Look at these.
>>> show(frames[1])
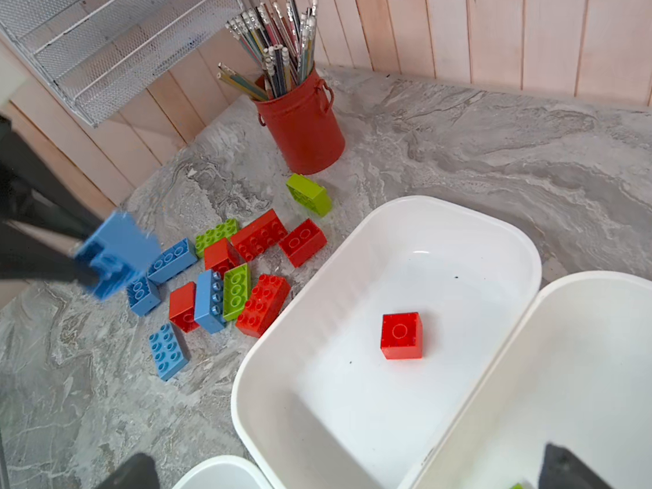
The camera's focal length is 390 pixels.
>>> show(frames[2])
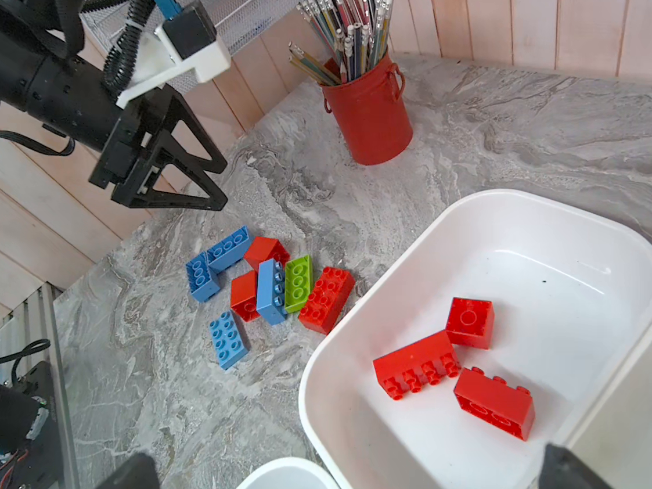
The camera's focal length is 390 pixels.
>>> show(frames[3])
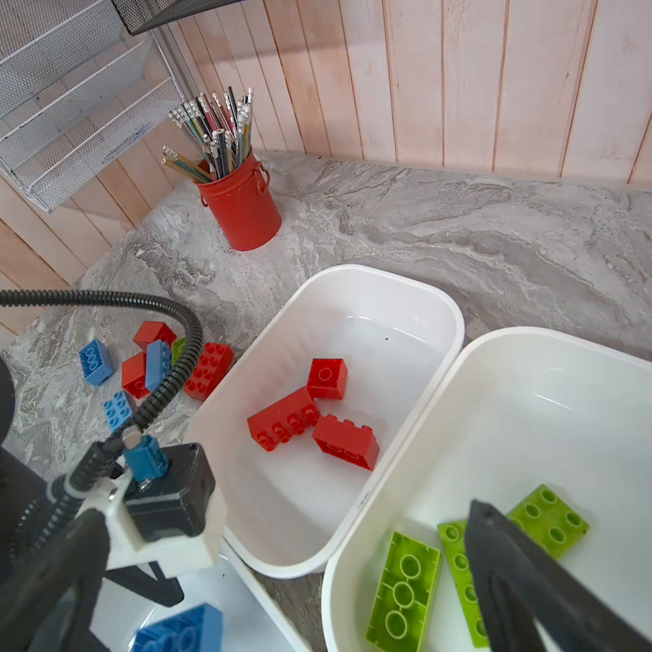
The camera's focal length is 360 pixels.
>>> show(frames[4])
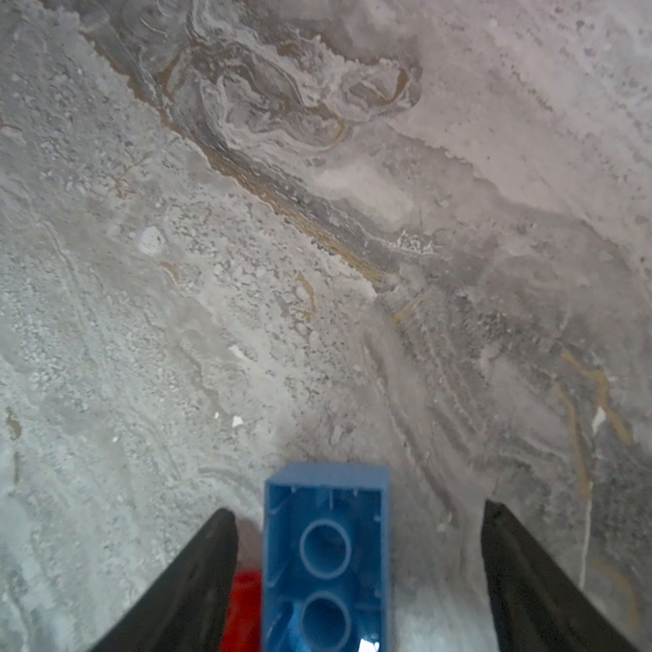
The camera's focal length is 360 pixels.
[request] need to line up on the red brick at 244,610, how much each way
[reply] left by 3.0 cm; down by 2.7 cm
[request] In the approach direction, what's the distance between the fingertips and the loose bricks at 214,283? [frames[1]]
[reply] 32.8 cm
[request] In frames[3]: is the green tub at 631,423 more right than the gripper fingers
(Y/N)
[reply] Y
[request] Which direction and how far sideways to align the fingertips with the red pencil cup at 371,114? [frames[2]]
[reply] right by 3.8 cm
